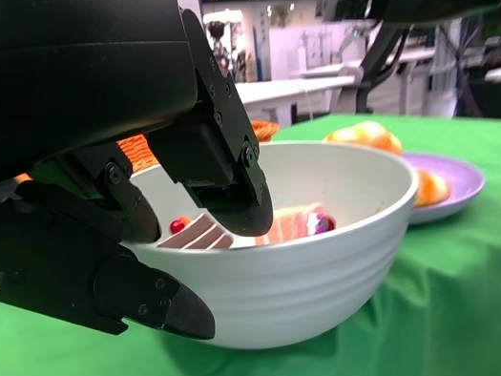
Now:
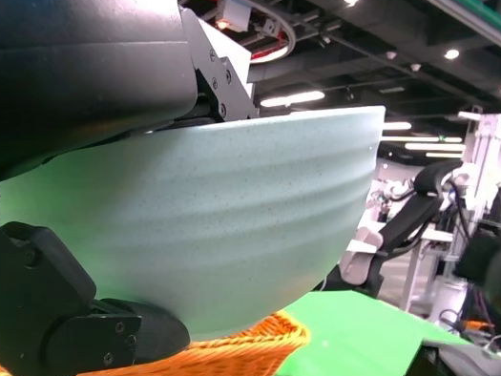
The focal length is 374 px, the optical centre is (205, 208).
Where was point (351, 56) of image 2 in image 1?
out of view
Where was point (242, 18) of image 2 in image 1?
out of view
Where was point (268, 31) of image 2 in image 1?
out of view
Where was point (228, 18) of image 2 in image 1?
out of view
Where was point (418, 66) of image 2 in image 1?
out of view
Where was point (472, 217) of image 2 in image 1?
[451, 22]
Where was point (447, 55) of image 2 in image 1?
out of view
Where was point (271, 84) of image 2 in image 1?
out of view
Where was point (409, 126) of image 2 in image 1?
out of view
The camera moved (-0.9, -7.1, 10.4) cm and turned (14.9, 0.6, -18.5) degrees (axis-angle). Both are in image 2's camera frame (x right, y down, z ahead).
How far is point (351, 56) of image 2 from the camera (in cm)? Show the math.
Same point in image 1: out of view, so can't triangulate
Depth by eye ~ 558.4 cm
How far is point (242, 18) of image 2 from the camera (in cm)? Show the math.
Same point in image 1: out of view, so can't triangulate
Depth by eye ~ 483.4 cm
